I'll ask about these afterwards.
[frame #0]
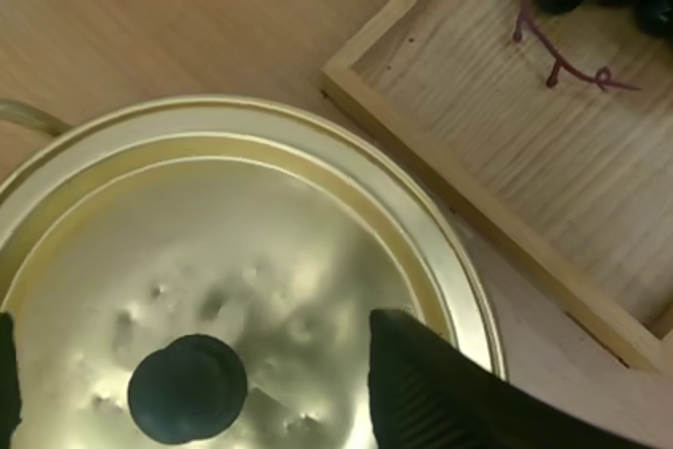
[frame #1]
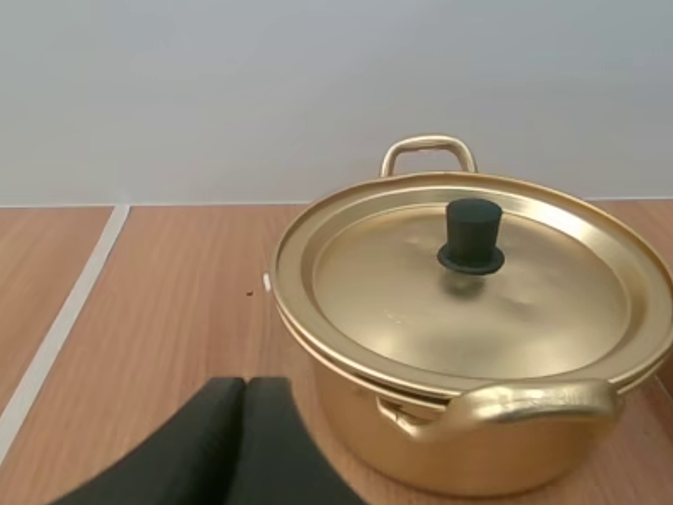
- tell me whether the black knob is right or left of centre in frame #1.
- right
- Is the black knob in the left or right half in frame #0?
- left
